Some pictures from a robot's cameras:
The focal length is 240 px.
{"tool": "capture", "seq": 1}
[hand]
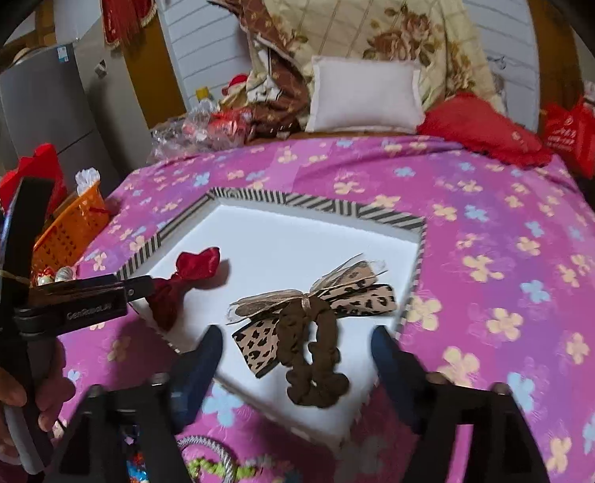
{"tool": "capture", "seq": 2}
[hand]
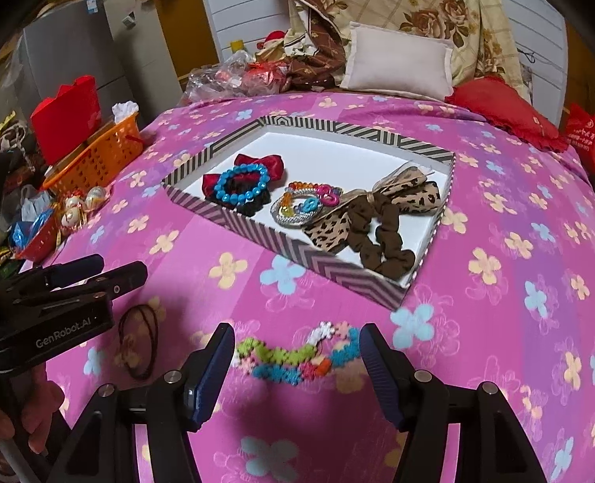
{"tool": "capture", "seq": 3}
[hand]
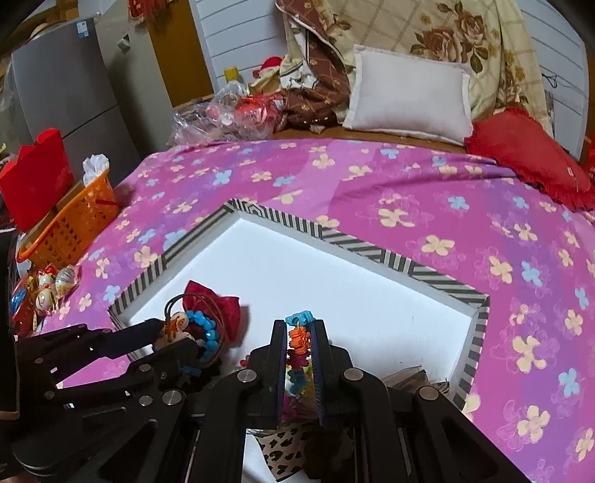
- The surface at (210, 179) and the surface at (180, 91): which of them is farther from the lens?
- Between the surface at (210, 179) and the surface at (180, 91), the greater distance from the camera belongs to the surface at (180, 91).
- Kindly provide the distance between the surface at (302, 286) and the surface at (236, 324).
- Measured in 3D, the distance from the surface at (302, 286) to the surface at (236, 324) is 3.0 inches.
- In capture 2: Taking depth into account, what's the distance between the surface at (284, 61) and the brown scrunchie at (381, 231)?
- The segment joining the surface at (284, 61) and the brown scrunchie at (381, 231) has a length of 37.6 inches.
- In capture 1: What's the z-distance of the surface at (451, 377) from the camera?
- The camera's distance to the surface at (451, 377) comes out to 5.5 inches.
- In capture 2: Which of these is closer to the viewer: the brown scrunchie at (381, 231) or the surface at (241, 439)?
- The brown scrunchie at (381, 231) and the surface at (241, 439) differ in depth, and the closer of them is the surface at (241, 439).
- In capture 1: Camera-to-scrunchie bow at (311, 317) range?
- Looking through the camera, the scrunchie bow at (311, 317) is about 7.0 inches away.
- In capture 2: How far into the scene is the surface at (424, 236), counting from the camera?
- The depth of the surface at (424, 236) is 8.3 inches.
